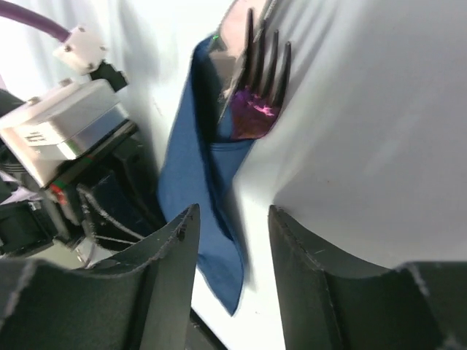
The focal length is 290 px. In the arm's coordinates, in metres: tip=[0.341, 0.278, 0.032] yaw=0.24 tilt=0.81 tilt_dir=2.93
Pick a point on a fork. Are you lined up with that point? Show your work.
Fork: at (255, 102)
Where the gripper would land if lowered straight down: (254, 195)
Error right in the image: about 0.006 m
Error up in the image: about 0.056 m
Image right, in the arm's axes = (cos(yaw), sin(yaw)) = (cos(0.24), sin(0.24)) = (0.971, 0.238)
Image up, in the arm's axes = (-sin(yaw), cos(yaw)) = (-0.238, 0.971)
Move = error right * image right + error up * image up = 0.006 * (0.971, 0.238) + 0.056 * (-0.238, 0.971) = (-0.008, 0.056) m
Goal = tip + move = (0.341, 0.278) + (-0.008, 0.056) = (0.333, 0.334) m
Distance to move = sqrt((-0.008)^2 + 0.056^2) = 0.057 m
Lined up (within 0.02 m)? 0.057 >= 0.02, so no
